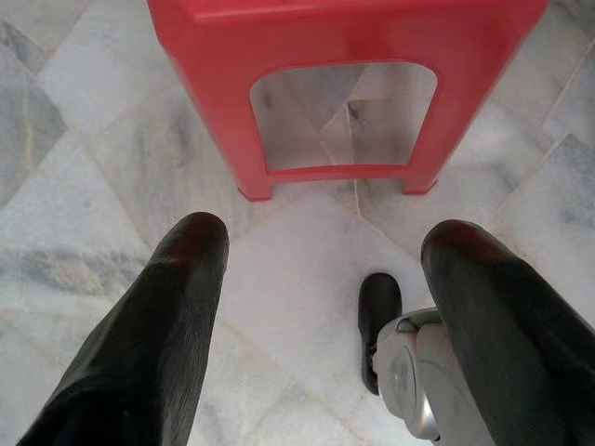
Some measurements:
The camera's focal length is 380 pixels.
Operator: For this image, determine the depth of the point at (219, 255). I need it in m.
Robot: The point at (219, 255) sits about 0.098m away.
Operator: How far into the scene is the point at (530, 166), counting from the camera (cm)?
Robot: 64.7cm from the camera.
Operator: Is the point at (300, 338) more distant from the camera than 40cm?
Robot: Yes.
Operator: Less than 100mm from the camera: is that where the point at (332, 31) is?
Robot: No.
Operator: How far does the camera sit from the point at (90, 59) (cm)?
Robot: 73.5cm.
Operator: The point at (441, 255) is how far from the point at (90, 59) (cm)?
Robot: Somewhere around 85.0cm.
